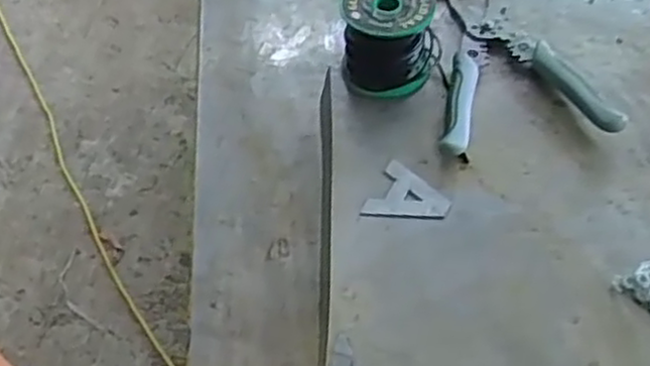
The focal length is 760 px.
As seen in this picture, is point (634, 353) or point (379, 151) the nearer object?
point (634, 353)

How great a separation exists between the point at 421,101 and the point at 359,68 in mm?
56

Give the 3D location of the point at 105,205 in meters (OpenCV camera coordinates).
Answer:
(-0.449, 0.045, 1.524)

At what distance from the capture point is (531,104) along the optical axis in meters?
0.59

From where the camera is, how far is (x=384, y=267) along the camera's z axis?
498mm

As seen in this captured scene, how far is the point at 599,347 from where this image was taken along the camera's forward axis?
1.512ft

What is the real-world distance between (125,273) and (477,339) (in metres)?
1.05

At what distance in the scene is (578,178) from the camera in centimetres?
54.1

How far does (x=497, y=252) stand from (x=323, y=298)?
0.12 m

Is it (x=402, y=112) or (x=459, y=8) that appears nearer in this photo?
(x=402, y=112)

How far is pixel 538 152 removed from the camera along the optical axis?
56.0 cm

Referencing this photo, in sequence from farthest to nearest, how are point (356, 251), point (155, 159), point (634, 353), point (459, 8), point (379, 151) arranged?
point (155, 159), point (459, 8), point (379, 151), point (356, 251), point (634, 353)

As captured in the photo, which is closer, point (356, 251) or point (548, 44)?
point (356, 251)

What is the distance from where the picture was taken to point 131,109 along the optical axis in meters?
1.66

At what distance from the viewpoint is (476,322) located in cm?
47.4

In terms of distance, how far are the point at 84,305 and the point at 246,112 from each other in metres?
0.91

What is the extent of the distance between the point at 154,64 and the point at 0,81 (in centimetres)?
36.0

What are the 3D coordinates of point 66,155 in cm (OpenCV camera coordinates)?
(-56.3, -5.9, 161.2)

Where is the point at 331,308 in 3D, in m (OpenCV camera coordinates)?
(0.004, 0.079, 0.482)

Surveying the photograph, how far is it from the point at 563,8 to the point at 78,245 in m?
1.08

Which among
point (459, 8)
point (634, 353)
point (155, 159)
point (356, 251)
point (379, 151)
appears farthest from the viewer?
point (155, 159)

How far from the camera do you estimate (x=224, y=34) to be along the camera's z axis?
0.66 m

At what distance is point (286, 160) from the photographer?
1.841ft
